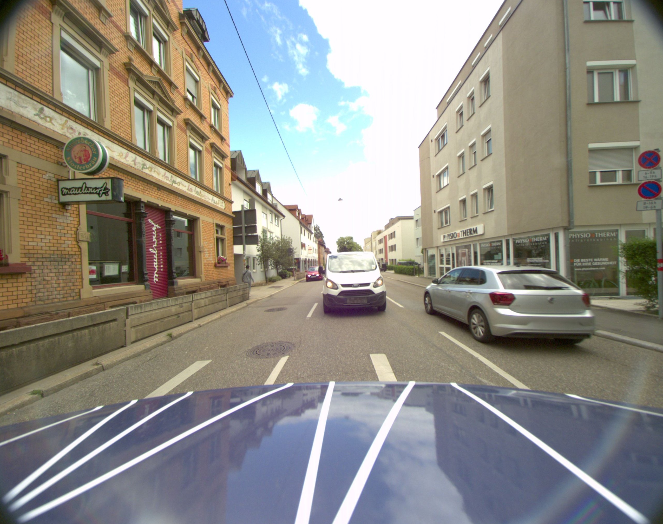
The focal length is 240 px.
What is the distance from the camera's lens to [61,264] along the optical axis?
17.0 ft

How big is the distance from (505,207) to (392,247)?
43.3m

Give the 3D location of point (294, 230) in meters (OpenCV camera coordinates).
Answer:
(-6.44, -5.48, 41.42)

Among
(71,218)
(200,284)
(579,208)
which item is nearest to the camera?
(71,218)

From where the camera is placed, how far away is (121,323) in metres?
4.69

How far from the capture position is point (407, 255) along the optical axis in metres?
44.5

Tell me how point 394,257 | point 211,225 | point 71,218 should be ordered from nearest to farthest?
1. point 71,218
2. point 211,225
3. point 394,257

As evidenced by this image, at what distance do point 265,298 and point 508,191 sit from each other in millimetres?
12747

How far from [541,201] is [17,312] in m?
14.7

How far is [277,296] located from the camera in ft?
44.4

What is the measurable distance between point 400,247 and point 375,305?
4098 cm

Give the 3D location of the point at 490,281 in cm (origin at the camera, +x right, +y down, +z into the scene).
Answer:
(289, 36, 428)

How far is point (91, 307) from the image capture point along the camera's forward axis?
5.69m

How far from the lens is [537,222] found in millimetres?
8950

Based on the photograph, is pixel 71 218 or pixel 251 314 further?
pixel 251 314

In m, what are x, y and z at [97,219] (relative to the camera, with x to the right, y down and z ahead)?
(-6.12, -1.11, 6.24)

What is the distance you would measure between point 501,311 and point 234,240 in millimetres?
13539

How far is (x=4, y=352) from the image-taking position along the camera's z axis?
120 inches

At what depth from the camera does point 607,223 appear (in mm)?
7879

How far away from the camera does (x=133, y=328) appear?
492 centimetres

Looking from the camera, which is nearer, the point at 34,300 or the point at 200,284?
the point at 34,300

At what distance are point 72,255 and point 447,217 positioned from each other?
727 inches

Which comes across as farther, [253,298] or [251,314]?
[253,298]
